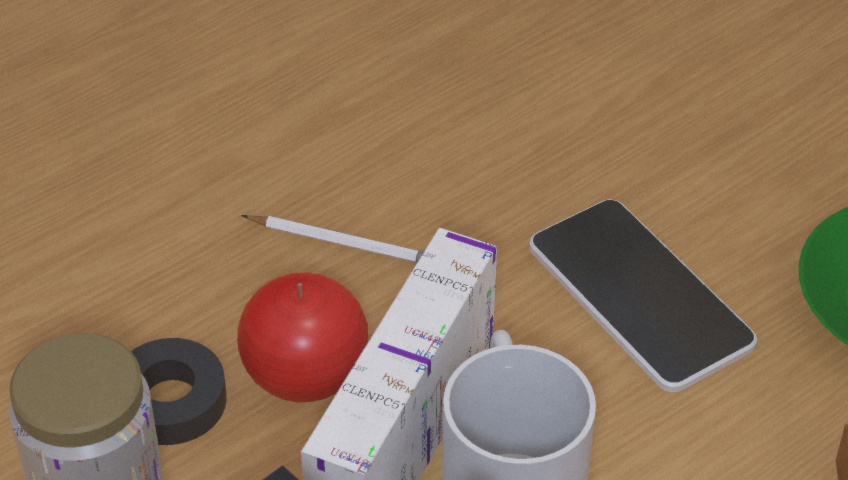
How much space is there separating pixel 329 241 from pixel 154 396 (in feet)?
0.529

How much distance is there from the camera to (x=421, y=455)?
1066 millimetres

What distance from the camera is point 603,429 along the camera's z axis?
110.5 cm

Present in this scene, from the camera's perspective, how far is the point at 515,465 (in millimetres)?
968

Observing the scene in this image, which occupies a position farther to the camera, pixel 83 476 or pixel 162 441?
pixel 162 441

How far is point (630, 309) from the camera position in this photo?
3.805 feet

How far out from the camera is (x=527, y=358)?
3.363ft

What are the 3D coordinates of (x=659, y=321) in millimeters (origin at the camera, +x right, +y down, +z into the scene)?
(145, 50, 1153)

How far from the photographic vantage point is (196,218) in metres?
1.225

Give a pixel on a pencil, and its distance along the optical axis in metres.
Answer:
(337, 238), 1.204 metres

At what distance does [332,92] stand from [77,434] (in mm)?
437

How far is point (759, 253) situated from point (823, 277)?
5.0cm

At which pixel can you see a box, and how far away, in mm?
[408, 368], 1018 mm

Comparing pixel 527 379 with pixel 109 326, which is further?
pixel 109 326

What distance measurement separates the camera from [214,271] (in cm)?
119.2

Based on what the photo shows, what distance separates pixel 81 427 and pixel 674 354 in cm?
37.9

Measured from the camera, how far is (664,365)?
3.703ft

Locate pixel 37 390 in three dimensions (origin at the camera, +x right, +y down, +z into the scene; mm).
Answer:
(-197, 77, 955)

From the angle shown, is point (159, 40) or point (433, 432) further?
point (159, 40)
